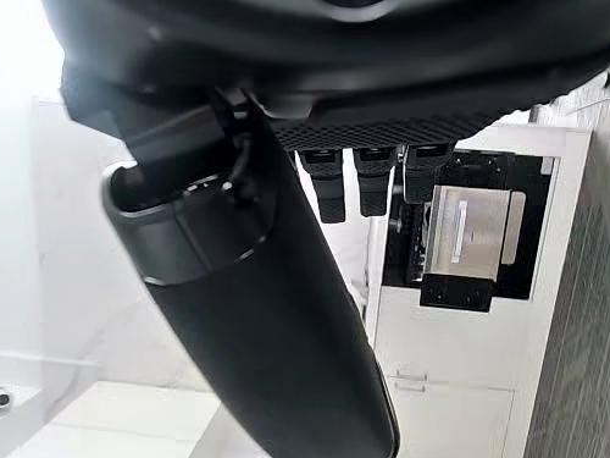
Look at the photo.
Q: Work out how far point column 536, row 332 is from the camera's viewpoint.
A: It's 136 centimetres away.
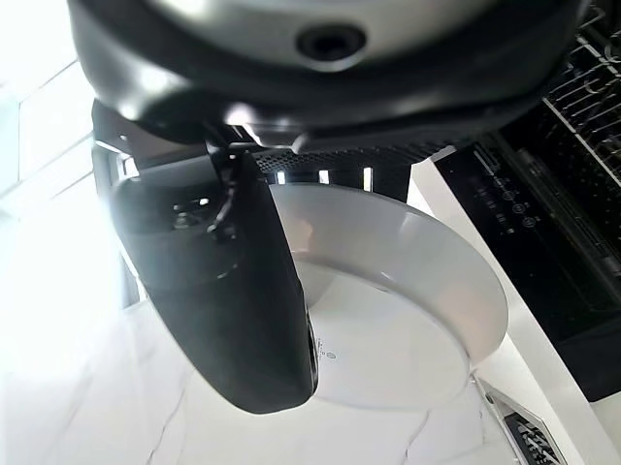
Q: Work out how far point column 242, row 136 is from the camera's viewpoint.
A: It's 6 centimetres away.
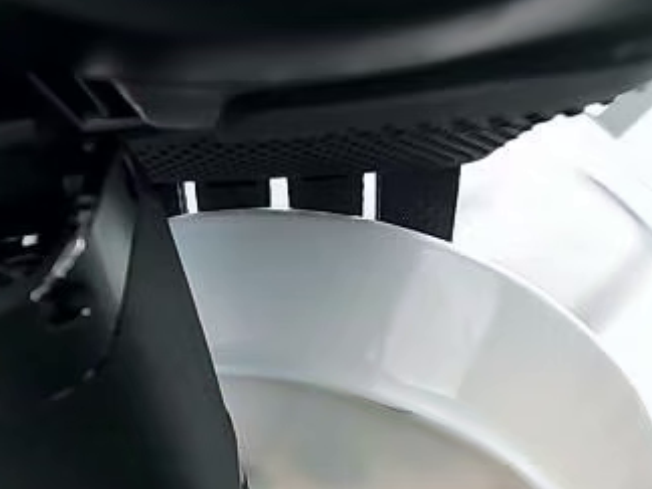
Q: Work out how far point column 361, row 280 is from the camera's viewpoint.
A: It's 11 centimetres away.
